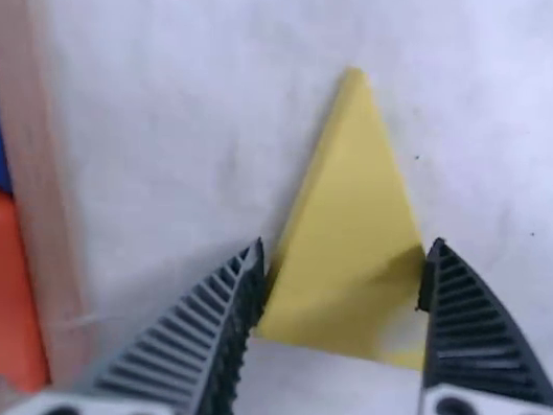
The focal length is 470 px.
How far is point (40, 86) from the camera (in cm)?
10.0
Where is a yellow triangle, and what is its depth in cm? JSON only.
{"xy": [348, 261], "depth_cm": 11.4}
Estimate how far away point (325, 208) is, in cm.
11.0
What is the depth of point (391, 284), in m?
0.118
